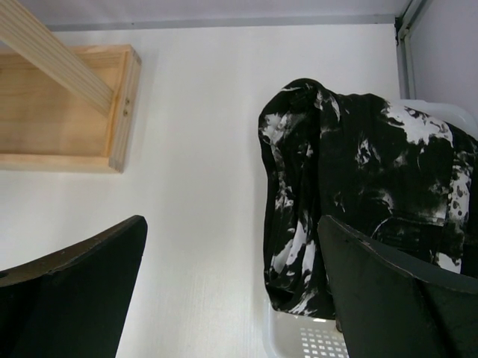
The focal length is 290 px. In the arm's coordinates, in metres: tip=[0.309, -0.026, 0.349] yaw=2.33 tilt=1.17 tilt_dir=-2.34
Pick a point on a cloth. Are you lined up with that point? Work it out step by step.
Cloth: at (367, 160)
Spot straight below the gripper: (256, 255)
Error right in the image ≈ 0.138 m
Error up in the image ≈ 0.101 m
Image right, in the arm's axes = (cos(yaw), sin(yaw)) = (cos(2.33), sin(2.33)) = (-0.688, 0.725)
Image up, in the arm's axes = (-sin(yaw), cos(yaw)) = (-0.725, -0.688)
Move = error right * image right + error up * image up = 0.138 * (-0.688, 0.725) + 0.101 * (-0.725, -0.688) = (-0.168, 0.031) m
Goal = tip + move = (0.309, -0.026) + (-0.168, 0.031) = (0.141, 0.005) m
Length of the move = sqrt((-0.168)^2 + 0.031^2) = 0.171 m
Lined up (within 0.02 m)? 0.171 >= 0.02, so no
